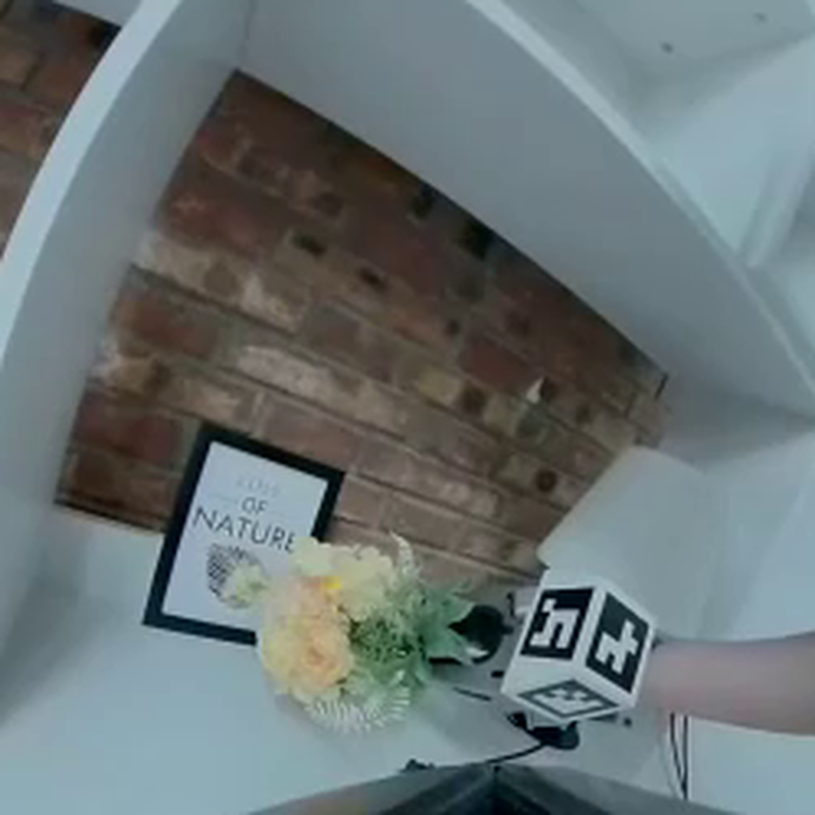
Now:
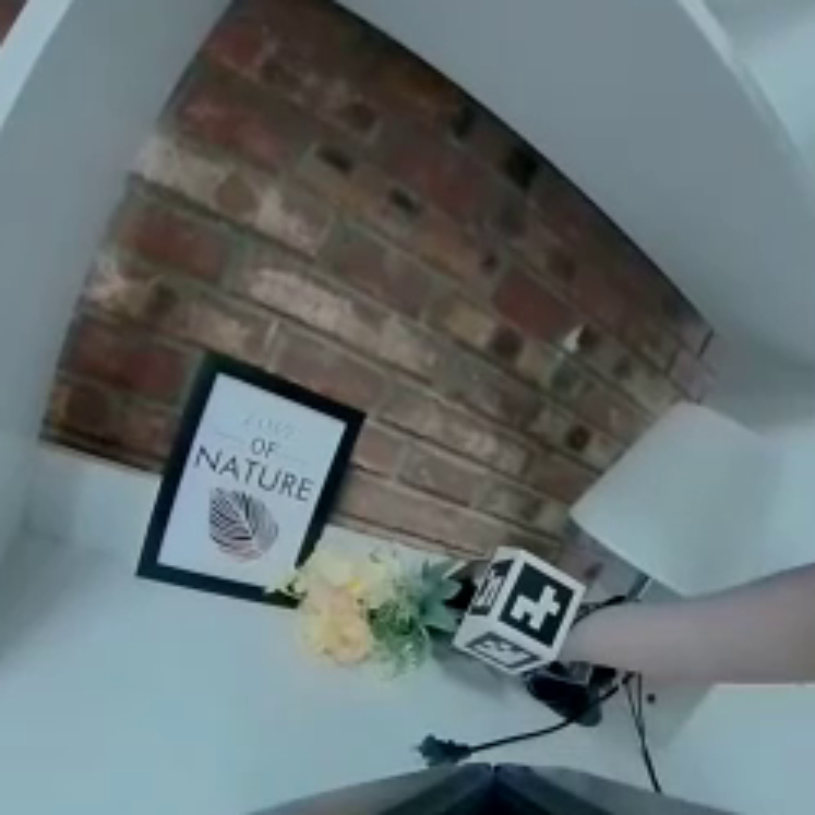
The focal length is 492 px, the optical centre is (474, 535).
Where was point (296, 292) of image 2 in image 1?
[278, 365]
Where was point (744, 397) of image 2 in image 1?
[692, 436]
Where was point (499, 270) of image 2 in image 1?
[461, 334]
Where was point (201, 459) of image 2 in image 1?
[199, 518]
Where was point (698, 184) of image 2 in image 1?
[629, 253]
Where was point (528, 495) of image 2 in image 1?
[501, 537]
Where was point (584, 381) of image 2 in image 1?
[548, 429]
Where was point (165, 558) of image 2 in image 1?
[168, 607]
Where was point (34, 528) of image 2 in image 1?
[48, 583]
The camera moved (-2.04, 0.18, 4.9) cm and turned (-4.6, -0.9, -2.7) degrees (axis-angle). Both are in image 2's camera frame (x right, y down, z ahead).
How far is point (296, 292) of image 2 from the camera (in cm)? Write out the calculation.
Match in image 1: (278, 365)
Lens distortion: too large to triangulate
Estimated depth ≈ 42.8 cm
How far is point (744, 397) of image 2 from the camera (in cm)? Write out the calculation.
Match in image 1: (692, 436)
Lens distortion: too large to triangulate
Estimated depth ≈ 61.0 cm
